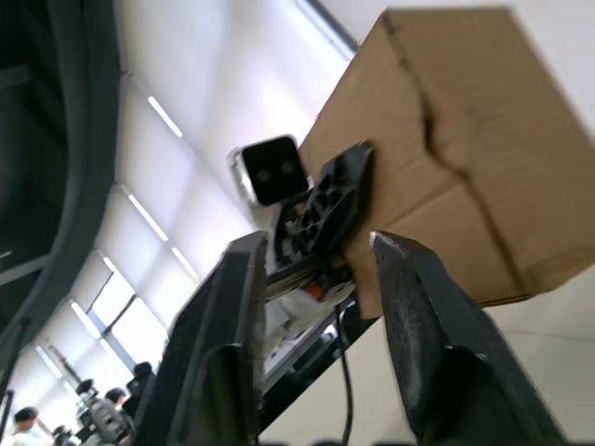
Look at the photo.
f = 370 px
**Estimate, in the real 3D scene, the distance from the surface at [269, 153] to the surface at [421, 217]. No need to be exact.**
5 in

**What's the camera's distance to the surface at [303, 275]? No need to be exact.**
7 in

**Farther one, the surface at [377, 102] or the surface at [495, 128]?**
The surface at [377, 102]

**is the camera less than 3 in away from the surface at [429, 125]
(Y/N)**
N

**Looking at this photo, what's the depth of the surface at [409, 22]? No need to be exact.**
5 in

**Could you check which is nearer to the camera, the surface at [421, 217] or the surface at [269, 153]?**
The surface at [421, 217]

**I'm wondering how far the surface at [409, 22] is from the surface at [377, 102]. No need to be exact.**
1 in

